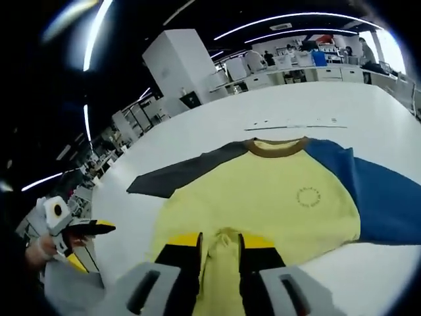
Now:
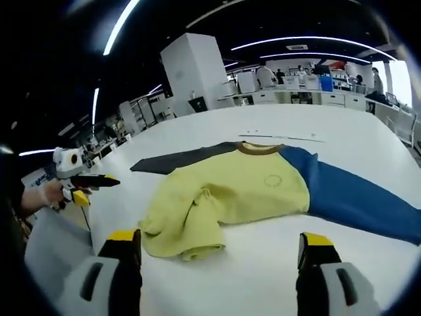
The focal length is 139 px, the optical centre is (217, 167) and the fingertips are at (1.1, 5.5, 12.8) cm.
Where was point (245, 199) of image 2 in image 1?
[277, 236]
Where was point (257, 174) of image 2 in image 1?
[285, 189]
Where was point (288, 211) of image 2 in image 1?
[336, 245]
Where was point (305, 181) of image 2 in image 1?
[349, 192]
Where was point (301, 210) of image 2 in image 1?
[351, 239]
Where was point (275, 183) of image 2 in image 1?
[312, 200]
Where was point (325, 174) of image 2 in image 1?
[366, 176]
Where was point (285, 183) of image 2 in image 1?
[325, 198]
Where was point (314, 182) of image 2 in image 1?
[359, 192]
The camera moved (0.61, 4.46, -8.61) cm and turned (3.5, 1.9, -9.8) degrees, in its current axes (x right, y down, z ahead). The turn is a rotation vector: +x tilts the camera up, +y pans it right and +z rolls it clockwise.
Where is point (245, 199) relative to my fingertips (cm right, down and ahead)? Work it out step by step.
In image 1: (277, 236)
Lens distortion: too large to triangulate
Estimated depth ≈ 20.3 cm
Right of the camera ≈ 4.1 cm
Down from the camera ≈ 4.9 cm
Offset = (right, down, depth) - fingertips = (4.1, 4.9, 20.3) - (1.1, 5.5, 12.8) = (3.0, -0.6, 7.5) cm
Between the fingers? no
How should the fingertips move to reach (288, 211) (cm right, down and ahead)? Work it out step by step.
In image 1: (336, 245)
Lens distortion: too large to triangulate
Estimated depth ≈ 17.4 cm
Right of the camera ≈ 10.2 cm
Down from the camera ≈ 6.4 cm
Offset = (right, down, depth) - fingertips = (10.2, 6.4, 17.4) - (1.1, 5.5, 12.8) = (9.1, 0.9, 4.6) cm
Between the fingers? no
